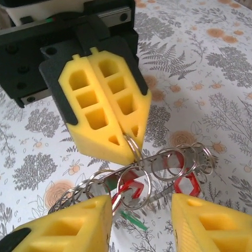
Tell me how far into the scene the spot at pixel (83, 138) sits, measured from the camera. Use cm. 11
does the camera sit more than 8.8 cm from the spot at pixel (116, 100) Yes
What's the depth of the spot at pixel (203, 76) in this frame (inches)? 16
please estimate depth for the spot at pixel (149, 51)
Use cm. 46
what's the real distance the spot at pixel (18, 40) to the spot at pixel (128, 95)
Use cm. 7
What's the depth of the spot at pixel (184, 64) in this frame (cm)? 42
